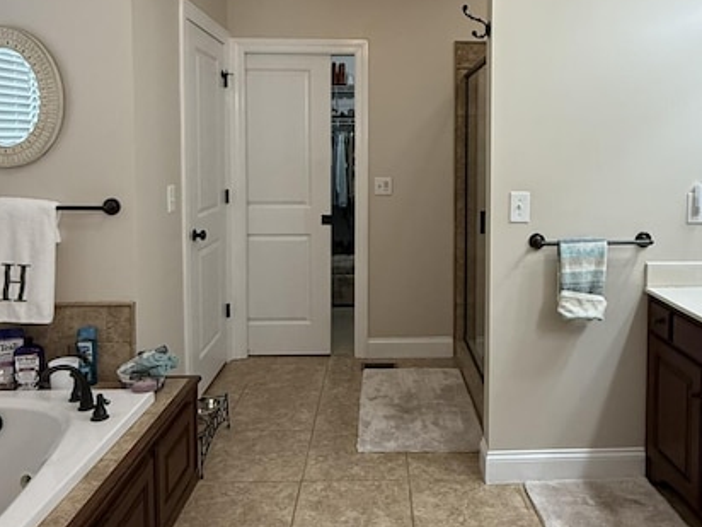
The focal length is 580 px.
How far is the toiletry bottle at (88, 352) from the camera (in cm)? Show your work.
Edge pixels: (90, 325), (90, 384)
Physical span ≈ 22.6 cm
Span in the image = 384 - 325 = 59 px
Depth = focal length · physical span / span in the image = 580 · 22.6 / 59 = 222.2 cm
